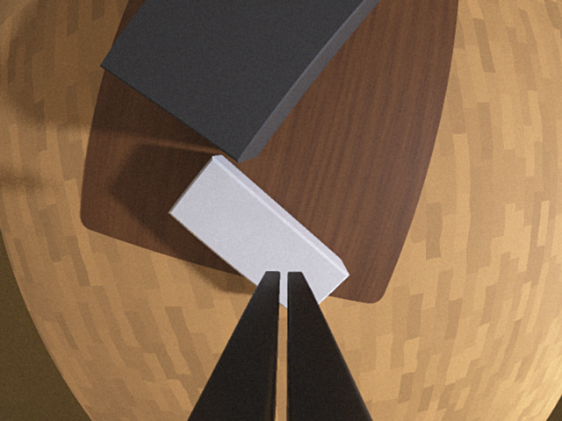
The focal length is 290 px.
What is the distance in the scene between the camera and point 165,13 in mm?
83

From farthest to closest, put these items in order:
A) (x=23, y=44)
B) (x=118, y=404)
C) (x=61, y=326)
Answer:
(x=118, y=404)
(x=61, y=326)
(x=23, y=44)

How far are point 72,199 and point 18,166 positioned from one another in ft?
0.240

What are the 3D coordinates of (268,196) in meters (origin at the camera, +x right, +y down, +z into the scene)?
(-0.008, -0.009, 0.177)

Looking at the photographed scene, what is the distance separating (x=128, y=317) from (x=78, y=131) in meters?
0.150

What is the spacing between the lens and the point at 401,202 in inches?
7.14

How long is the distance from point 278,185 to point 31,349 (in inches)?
92.45

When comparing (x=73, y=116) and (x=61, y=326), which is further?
(x=61, y=326)

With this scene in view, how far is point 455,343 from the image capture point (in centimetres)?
20.9

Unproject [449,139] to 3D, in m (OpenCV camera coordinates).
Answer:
(0.117, -0.049, 0.173)

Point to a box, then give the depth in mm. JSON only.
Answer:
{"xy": [231, 61], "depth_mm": 88}

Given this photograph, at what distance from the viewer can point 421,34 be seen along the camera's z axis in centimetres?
15.7

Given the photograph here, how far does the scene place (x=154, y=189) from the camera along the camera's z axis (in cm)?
17.9

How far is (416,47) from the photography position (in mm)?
159

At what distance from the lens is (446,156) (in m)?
0.175

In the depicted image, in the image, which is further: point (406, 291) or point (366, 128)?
point (406, 291)

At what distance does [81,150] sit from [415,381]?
0.345 metres

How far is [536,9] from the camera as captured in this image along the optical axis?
143 mm

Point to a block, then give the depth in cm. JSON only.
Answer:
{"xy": [254, 231], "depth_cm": 15.6}
